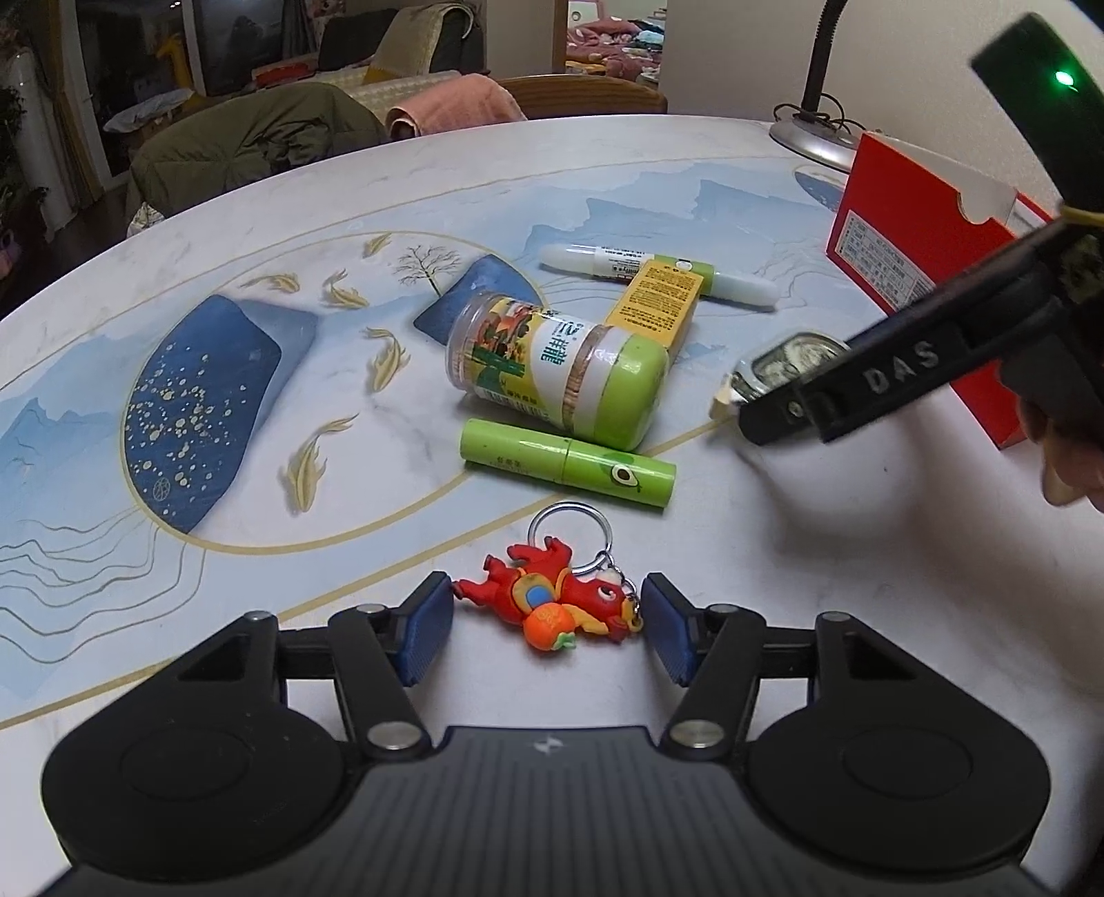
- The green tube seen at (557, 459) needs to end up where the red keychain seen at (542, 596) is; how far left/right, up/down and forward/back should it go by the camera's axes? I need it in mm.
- left 5 mm, down 42 mm and back 33 mm
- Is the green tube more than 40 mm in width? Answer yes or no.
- no
